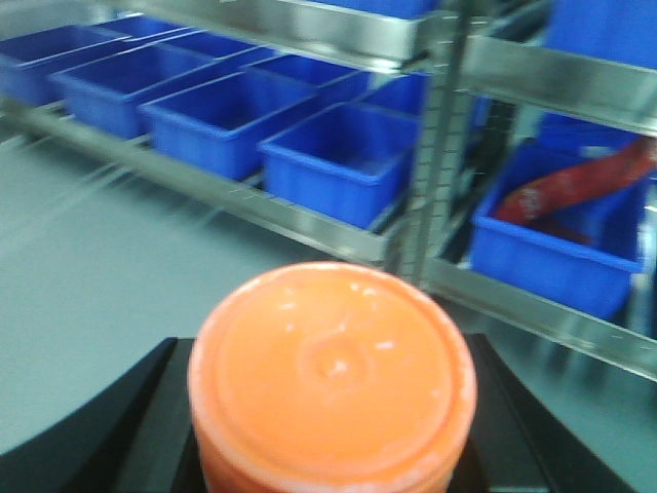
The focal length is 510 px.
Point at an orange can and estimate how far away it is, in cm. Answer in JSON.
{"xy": [331, 371], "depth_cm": 9.0}
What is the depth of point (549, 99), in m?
0.873
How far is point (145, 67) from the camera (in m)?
1.905
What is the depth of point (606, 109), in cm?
83.3
